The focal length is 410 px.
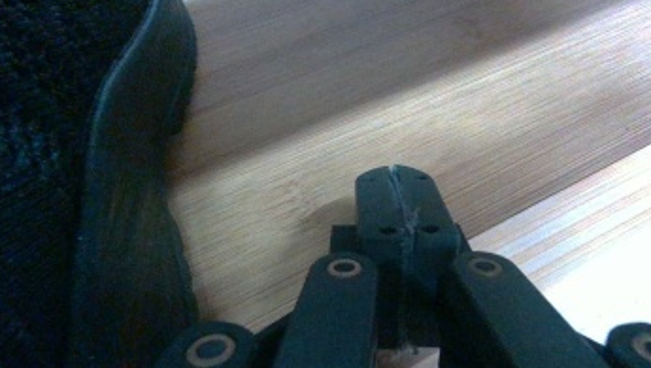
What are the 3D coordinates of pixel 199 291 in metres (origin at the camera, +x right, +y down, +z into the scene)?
(-0.034, 0.029, 0.112)

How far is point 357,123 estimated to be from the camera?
0.14 metres

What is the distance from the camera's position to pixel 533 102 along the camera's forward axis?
134 millimetres

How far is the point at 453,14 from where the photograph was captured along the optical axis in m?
0.16

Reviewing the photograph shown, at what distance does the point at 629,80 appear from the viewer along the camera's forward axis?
5.30 inches

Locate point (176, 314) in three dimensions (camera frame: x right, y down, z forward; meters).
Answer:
(-0.031, 0.028, 0.088)

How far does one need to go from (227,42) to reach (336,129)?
6.5 centimetres

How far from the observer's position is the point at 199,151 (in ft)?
0.45

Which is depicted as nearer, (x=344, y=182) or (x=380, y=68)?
(x=344, y=182)

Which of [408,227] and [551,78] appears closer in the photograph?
[408,227]

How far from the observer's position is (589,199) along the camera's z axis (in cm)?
11.3

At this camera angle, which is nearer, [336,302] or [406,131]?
[336,302]

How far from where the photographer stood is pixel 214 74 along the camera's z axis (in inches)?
6.22

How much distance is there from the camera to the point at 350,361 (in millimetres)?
51

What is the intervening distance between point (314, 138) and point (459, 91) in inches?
2.09

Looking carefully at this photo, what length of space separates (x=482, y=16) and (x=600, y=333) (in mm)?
123

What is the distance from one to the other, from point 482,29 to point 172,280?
14.0 centimetres
